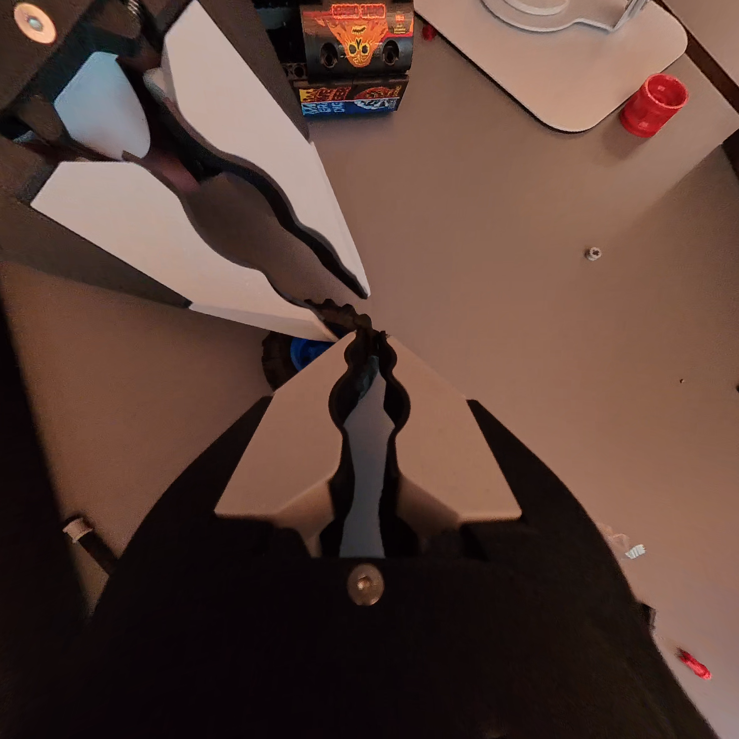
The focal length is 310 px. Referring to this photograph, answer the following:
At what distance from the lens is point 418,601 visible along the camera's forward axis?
0.155ft

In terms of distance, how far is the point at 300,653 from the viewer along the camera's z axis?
1.67 inches

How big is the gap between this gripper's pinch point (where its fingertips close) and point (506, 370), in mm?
82

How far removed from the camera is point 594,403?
175 millimetres

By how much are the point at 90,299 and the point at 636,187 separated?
13.70 inches

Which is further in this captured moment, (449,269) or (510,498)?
(449,269)

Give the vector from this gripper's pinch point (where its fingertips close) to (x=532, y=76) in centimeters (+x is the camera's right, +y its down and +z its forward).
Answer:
(11.8, -19.7, 7.2)

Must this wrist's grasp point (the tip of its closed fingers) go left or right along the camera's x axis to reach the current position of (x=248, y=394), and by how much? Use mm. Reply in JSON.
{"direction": "left", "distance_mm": 64}

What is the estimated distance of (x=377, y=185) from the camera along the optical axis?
0.650 ft

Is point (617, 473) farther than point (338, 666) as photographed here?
Yes

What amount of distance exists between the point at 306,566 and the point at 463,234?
0.649 ft

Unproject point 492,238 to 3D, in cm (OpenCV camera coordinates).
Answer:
(7.8, -8.3, 19.5)

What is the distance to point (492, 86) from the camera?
8.82 inches

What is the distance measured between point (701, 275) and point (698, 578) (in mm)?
178

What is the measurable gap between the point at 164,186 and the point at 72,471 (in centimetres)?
14.4

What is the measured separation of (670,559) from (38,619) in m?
0.287

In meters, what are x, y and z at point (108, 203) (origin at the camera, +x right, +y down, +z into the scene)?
(-0.069, -0.044, 0.083)

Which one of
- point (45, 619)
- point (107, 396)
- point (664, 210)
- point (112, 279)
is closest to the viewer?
point (112, 279)

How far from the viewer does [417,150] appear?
0.207 metres

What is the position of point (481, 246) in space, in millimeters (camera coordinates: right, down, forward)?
(70, -77, 193)

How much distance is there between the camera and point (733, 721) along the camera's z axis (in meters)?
0.144

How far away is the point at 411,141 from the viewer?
0.208m

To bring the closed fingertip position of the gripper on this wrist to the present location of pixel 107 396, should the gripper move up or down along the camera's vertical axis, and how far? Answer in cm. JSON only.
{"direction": "down", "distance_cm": 2.8}

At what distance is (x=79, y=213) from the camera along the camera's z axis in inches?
3.15

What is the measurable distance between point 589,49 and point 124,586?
1.283 ft

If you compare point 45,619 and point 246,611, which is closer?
point 246,611

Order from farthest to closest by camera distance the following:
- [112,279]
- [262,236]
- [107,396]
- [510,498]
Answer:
[262,236] → [107,396] → [112,279] → [510,498]
